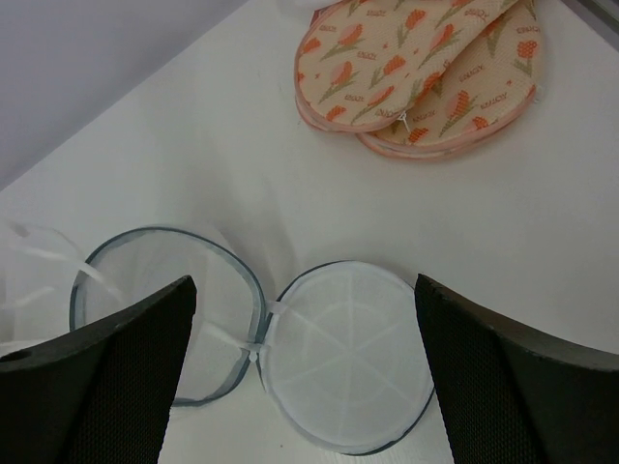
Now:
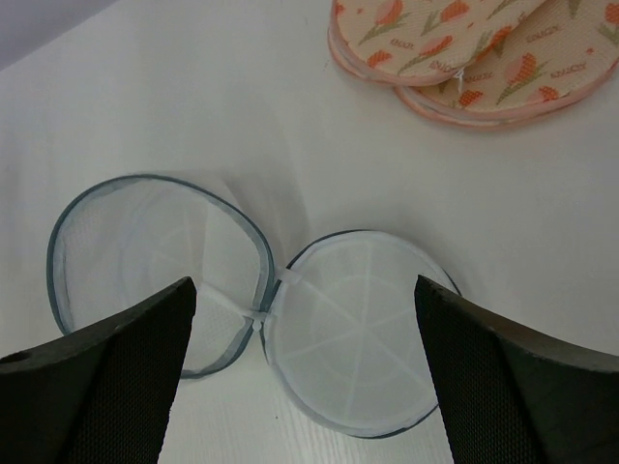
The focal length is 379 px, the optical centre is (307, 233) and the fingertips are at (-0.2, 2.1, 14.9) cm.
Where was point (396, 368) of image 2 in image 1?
[382, 386]
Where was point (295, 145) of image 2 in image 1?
[279, 194]
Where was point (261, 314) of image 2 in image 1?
[256, 346]
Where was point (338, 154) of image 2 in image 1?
[317, 197]
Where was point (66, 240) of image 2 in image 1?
[86, 287]
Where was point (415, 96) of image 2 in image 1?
[373, 139]
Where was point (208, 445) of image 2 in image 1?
out of view
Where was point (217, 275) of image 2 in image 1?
[216, 312]
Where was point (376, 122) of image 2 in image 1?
[345, 165]
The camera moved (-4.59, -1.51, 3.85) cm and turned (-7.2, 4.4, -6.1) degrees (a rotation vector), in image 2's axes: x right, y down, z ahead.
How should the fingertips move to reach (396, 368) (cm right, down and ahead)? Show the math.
Same point in image 1: (382, 386)
Lens distortion: small
Without the rotation = (382, 386) rotated by (7.2, -4.4, 6.1) degrees = (336, 337)
Disparity in x = 336 - 396 = -60 px
Pixels from centre = 336 - 307 = 29 px
Depth = (focal length * move right - pixels from centre * move ahead) / disparity = (379 * (-4.59) - 29 * 3.85) / (-60) = (-1739.61 - 111.65) / (-60) = -1851.26 / (-60) = 30.9 cm
Right of the camera = (x - centre x) * depth / focal length = (396 - 307) * 30.9 / 379 = 7.3 cm
Down from the camera = (y - centre y) * depth / focal length = (368 - 233) * 30.9 / 379 = 11.0 cm
From the fingertips = (right, down, depth) - fingertips = (7.3, 11.0, 30.9) - (-0.2, 2.1, 14.9) = (7.5, 8.9, 16.0) cm
Between the fingers? no
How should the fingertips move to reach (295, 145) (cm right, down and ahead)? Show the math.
Same point in image 1: (279, 194)
Lens distortion: small
Without the rotation = (279, 194) rotated by (7.2, -4.4, 6.1) degrees = (256, 140)
Disparity in x = 256 - 295 = -39 px
Pixels from centre = 256 - 307 = -51 px
Depth = (focal length * move right - pixels from centre * move ahead) / disparity = (379 * (-4.59) - (-51) * 3.85) / (-39) = (-1739.61 - (-196.35)) / (-39) = -1543.26 / (-39) = 39.6 cm
Right of the camera = (x - centre x) * depth / focal length = (295 - 307) * 39.6 / 379 = -1.3 cm
Down from the camera = (y - centre y) * depth / focal length = (145 - 233) * 39.6 / 379 = -9.2 cm
From the fingertips = (right, down, depth) - fingertips = (-1.3, -9.2, 39.6) - (-0.2, 2.1, 14.9) = (-1.1, -11.3, 24.7) cm
Between the fingers? no
